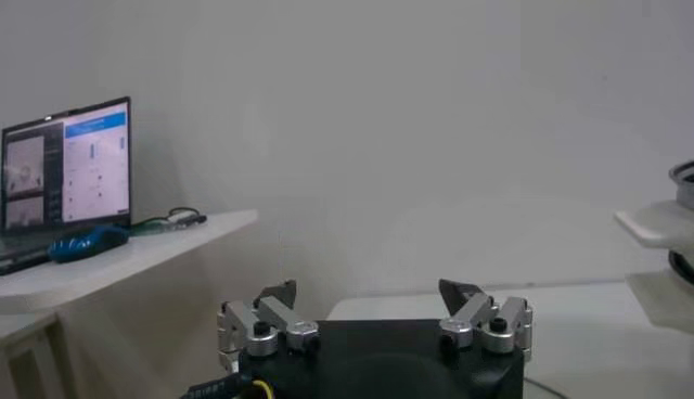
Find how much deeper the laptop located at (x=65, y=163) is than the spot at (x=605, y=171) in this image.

7.0 inches

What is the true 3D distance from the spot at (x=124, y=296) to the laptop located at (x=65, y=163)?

13.7 inches

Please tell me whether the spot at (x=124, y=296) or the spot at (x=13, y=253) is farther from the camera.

The spot at (x=124, y=296)

